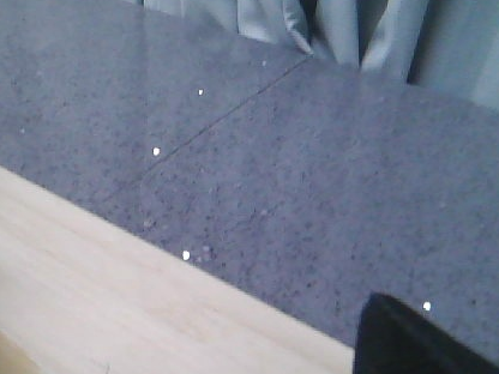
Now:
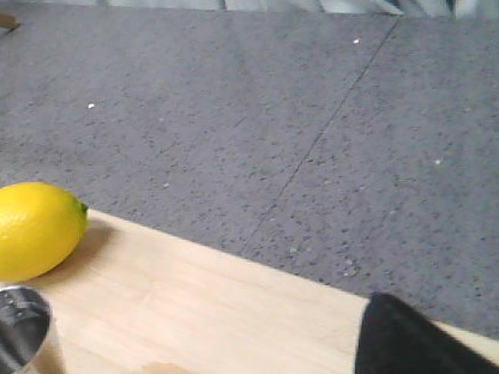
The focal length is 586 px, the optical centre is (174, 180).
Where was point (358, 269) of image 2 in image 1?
[213, 257]
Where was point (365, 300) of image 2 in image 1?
[219, 281]
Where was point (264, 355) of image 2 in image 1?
[77, 315]
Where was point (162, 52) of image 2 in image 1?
[63, 19]
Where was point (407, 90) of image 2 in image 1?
[303, 113]
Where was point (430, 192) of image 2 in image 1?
[307, 203]
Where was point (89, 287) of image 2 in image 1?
out of view
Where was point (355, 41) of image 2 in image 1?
[263, 62]
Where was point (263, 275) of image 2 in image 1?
[104, 232]
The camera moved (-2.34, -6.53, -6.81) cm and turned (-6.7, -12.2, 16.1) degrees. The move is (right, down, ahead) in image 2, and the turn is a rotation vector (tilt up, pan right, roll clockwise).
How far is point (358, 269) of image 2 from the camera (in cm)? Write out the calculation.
Same point in image 1: (213, 257)
Lens distortion: small
Corrected for the turn = (213, 257) rotated by (6.7, 12.2, -16.1) degrees = (351, 158)
Shift in y = 158 − 269 = -111 px
Pixels from centre = 158 − 180 = -22 px
Depth = (focal length × move down − pixels from centre × move ahead) ÷ shift = (586 × (-6.53) − (-22) × (-6.81)) ÷ (-111) = (-3826.58 − 149.82) ÷ (-111) = -3976.4 ÷ (-111) = 35.8 cm
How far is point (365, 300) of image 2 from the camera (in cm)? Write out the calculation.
Same point in image 1: (219, 281)
Lens distortion: small
Corrected for the turn = (219, 281) rotated by (6.7, 12.2, -16.1) degrees = (364, 180)
Shift in y = 180 − 300 = -120 px
Pixels from centre = 180 − 180 = 0 px
Depth = (focal length × move down − pixels from centre × move ahead) ÷ shift = (586 × (-6.53) − 0 × (-6.81)) ÷ (-120) = (-3826.58 − 0) ÷ (-120) = -3826.58 ÷ (-120) = 31.9 cm
